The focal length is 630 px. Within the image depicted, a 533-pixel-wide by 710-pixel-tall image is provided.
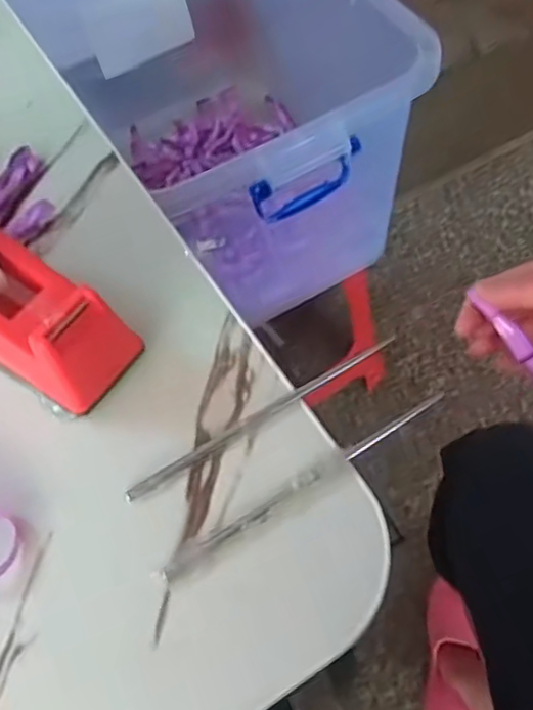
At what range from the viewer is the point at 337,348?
123.7 centimetres

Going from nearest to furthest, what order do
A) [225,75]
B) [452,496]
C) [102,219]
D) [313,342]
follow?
[102,219], [452,496], [225,75], [313,342]

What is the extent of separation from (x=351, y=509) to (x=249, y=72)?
75.6 cm

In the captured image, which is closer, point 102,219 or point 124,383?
point 124,383

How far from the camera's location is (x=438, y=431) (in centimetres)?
107.9

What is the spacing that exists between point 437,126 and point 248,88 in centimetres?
81.3

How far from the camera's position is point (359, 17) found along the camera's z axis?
63.1 centimetres

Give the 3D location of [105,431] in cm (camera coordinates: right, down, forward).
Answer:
(-9.5, 4.6, 37.9)

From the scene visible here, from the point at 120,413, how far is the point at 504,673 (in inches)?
15.59

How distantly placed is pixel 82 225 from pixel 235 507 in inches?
9.76

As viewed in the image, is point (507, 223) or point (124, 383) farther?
point (507, 223)

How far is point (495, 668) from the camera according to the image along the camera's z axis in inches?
20.80

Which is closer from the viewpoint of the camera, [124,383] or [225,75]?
[124,383]

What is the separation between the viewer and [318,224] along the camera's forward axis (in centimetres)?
75.9

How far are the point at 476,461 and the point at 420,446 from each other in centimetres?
48.8

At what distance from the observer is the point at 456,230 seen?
129.5 cm

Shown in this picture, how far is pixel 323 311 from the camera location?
4.024ft

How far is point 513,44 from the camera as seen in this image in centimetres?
151.4

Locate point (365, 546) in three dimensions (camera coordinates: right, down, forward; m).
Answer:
(0.052, 0.101, 0.329)

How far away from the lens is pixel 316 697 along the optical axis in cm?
89.3

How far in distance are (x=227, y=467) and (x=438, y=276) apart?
0.98m

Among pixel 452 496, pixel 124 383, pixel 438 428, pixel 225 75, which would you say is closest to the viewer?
pixel 124 383

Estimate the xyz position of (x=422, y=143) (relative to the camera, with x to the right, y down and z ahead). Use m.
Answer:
(0.390, -0.529, 1.580)
